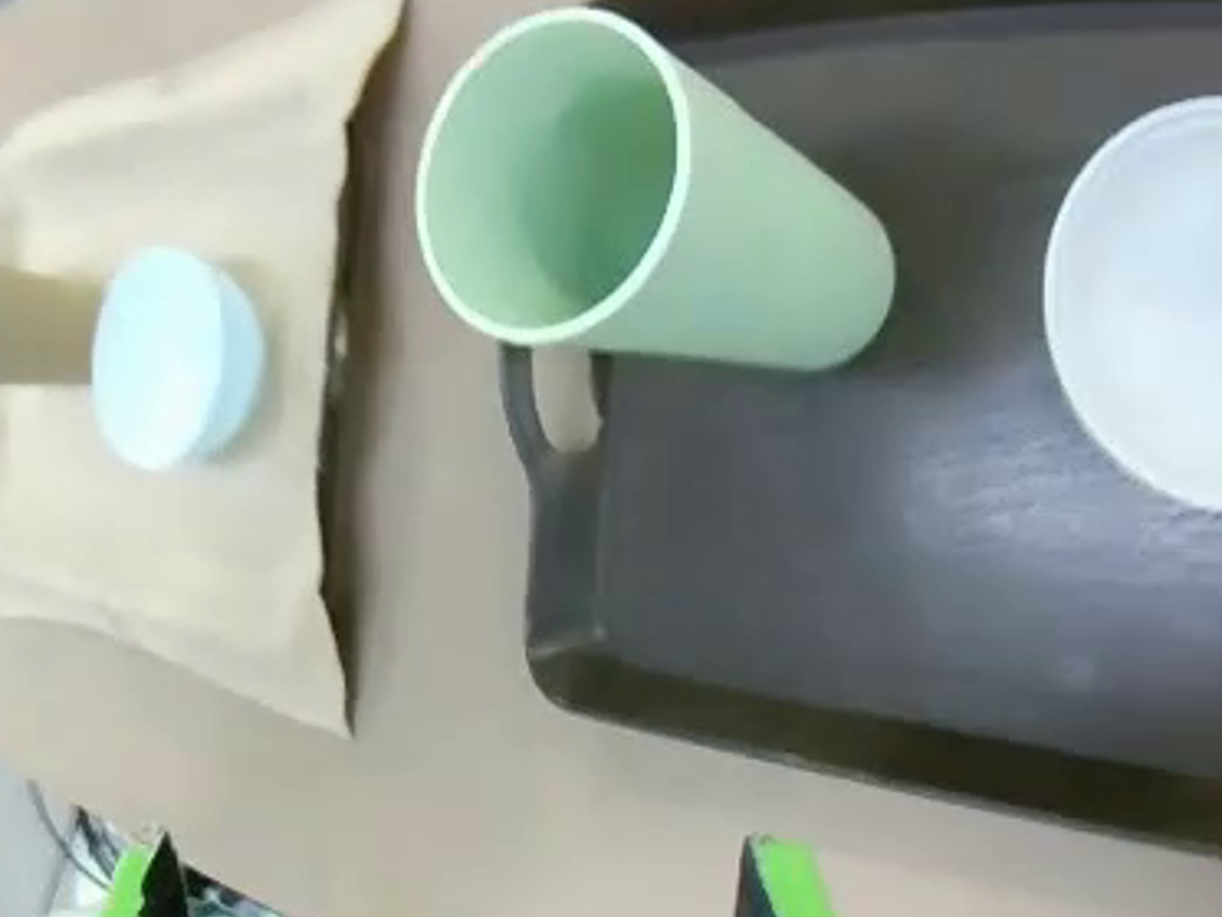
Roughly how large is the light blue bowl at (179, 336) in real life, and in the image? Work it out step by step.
Real size ~ 11.0 cm
Opposite edges: (179, 251), (179, 465)
Apparent size = 465 - 251 = 214 px
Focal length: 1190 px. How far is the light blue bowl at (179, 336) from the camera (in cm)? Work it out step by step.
Distance from the camera = focal length * real size / apparent size = 1190 * 11.0 / 214 = 61.2 cm
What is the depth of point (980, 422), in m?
0.372
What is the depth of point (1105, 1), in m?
0.327
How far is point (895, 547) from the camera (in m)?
0.396
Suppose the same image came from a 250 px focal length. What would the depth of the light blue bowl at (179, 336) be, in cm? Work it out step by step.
Distance from the camera = focal length * real size / apparent size = 250 * 11.0 / 214 = 12.9 cm
